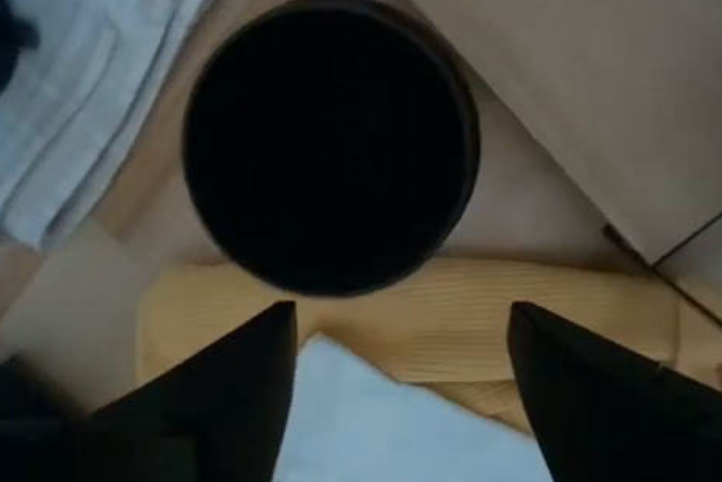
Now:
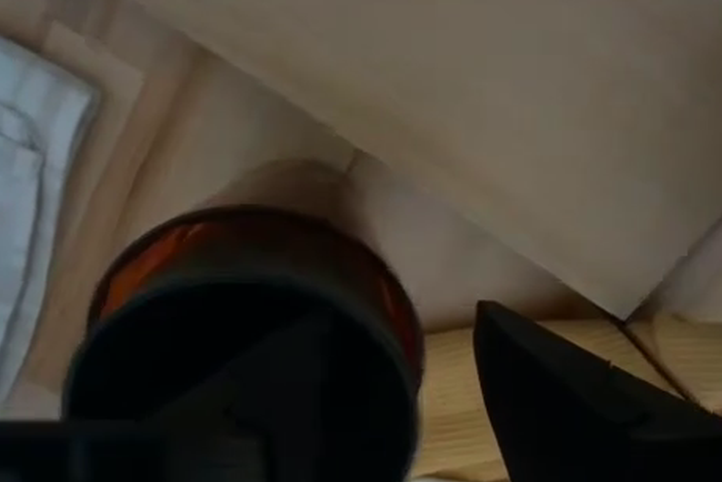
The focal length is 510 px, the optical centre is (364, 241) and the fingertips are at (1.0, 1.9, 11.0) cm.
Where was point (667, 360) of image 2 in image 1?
[682, 316]
